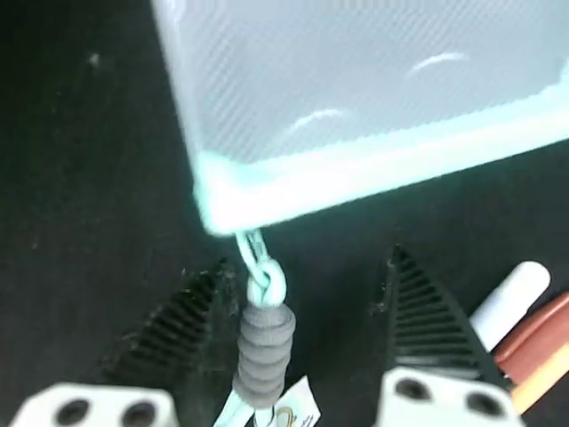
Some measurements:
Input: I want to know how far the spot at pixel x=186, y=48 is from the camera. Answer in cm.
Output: 10.6 centimetres
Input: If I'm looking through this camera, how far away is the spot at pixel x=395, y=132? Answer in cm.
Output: 12.4 centimetres
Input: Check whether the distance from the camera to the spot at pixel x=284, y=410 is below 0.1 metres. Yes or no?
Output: no
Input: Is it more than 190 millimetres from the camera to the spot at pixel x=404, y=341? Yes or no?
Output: no
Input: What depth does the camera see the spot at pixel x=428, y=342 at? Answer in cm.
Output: 9.1 centimetres
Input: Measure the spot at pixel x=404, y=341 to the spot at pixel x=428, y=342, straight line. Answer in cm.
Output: 0.5 centimetres
